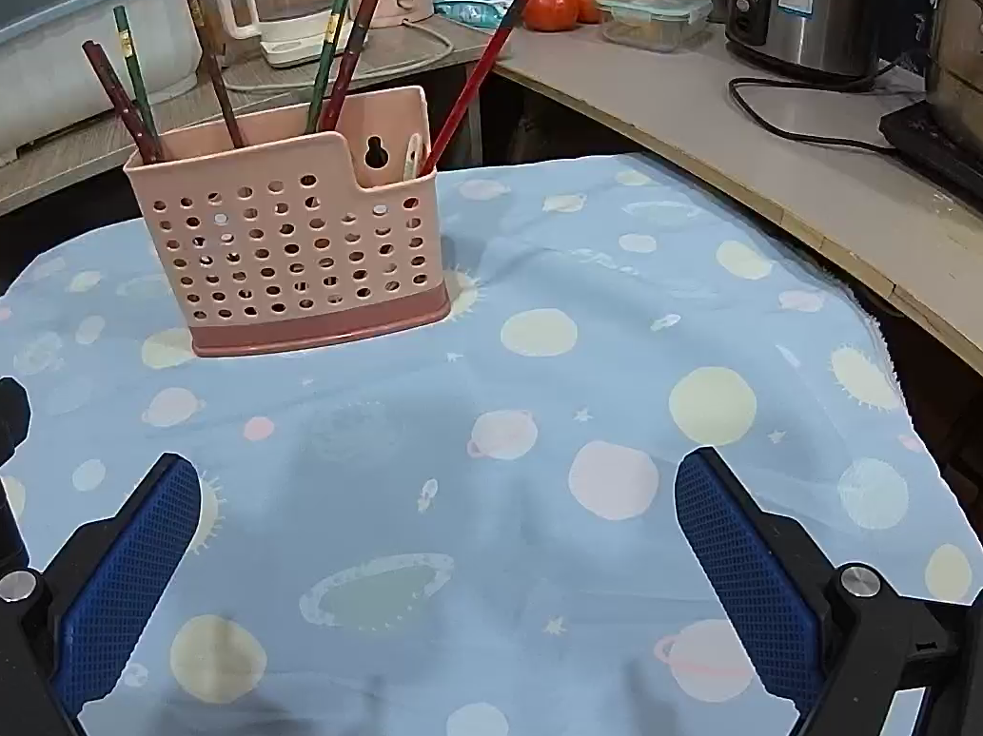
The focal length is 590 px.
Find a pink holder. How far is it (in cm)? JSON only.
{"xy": [289, 242], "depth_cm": 34.6}
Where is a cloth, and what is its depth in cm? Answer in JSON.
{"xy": [437, 646], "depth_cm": 22.7}
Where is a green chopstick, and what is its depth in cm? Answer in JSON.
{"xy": [326, 58], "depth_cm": 34.3}
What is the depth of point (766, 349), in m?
0.338
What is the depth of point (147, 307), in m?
0.440
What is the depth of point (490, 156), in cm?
94.7
